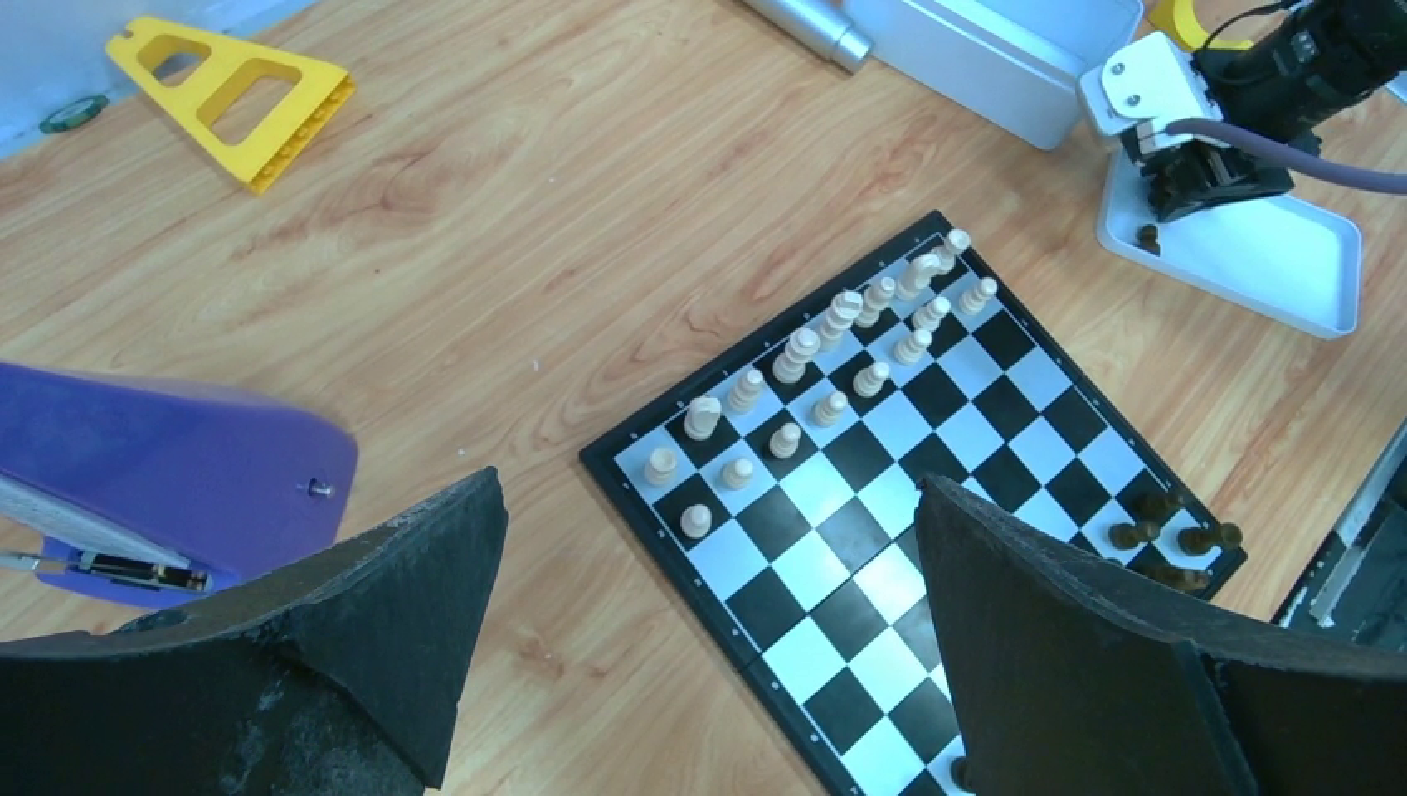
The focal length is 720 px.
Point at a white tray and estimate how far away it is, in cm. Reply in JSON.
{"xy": [1268, 252], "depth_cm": 51.5}
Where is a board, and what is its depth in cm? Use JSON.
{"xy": [798, 581], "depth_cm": 38.2}
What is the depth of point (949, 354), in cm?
43.6
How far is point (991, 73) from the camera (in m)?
0.487
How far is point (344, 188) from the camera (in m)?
0.433
